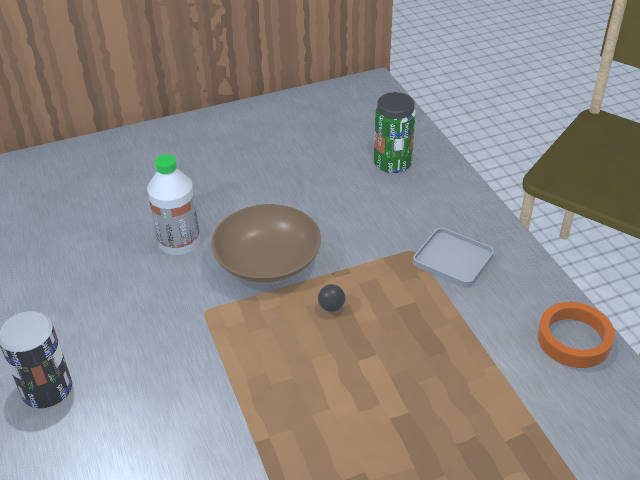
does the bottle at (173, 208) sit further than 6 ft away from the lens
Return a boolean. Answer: false
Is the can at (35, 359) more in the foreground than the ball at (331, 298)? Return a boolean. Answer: true
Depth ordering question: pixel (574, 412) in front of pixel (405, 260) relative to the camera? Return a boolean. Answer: true
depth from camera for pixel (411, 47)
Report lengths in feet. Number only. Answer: 11.3
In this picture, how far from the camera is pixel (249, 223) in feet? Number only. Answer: 4.3
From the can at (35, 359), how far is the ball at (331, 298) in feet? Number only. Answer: 1.3
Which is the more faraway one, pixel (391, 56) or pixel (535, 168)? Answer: pixel (391, 56)
